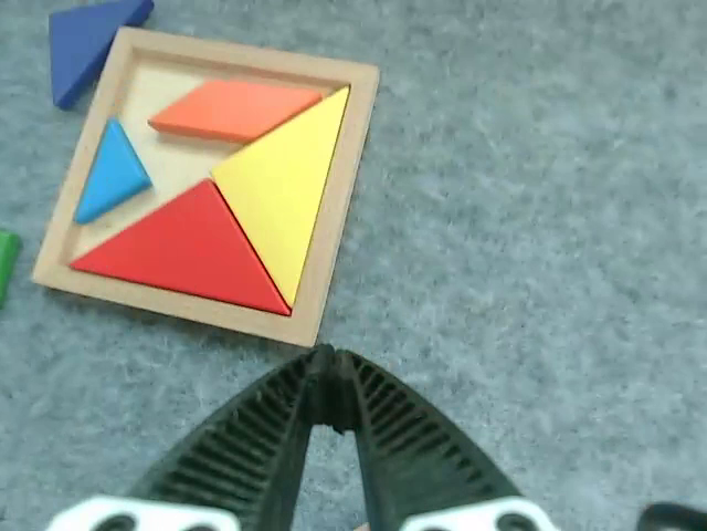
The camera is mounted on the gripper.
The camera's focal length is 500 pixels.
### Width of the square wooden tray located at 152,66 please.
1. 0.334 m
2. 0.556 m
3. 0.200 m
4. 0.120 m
4

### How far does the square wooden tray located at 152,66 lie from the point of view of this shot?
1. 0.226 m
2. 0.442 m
1

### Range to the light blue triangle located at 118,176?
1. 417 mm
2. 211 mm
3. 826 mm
2

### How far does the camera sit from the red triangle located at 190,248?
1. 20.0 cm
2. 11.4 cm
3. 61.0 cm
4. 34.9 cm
1

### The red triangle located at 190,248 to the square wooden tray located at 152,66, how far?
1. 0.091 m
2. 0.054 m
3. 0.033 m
1

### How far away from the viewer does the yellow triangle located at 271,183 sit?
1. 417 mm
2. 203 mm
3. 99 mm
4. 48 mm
2

